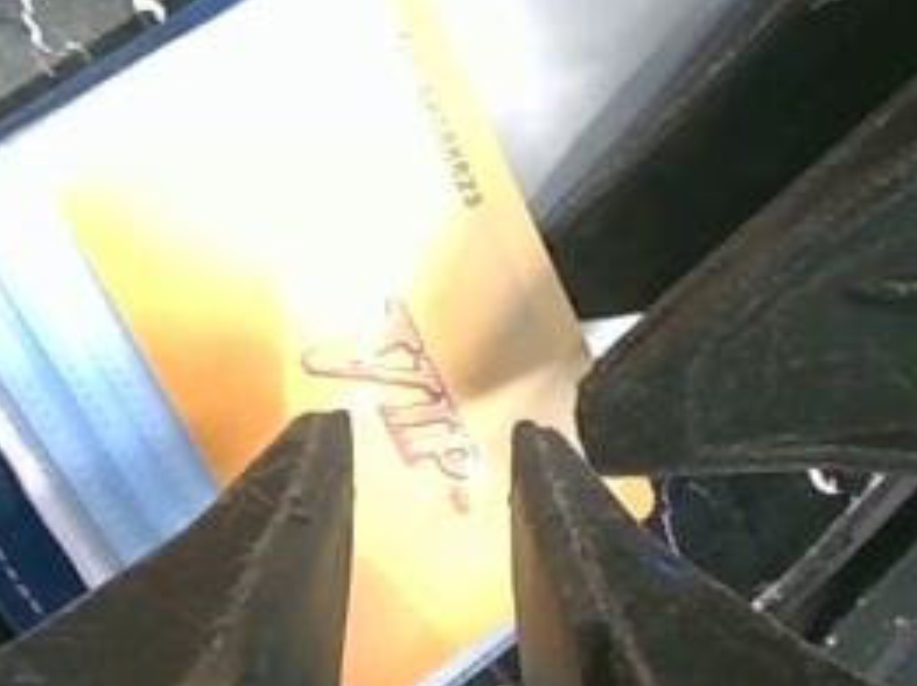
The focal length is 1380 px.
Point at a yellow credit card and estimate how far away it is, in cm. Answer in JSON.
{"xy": [316, 243], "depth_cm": 17.5}
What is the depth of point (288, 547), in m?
0.104
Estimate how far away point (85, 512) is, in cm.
17.3
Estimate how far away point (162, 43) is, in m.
0.171
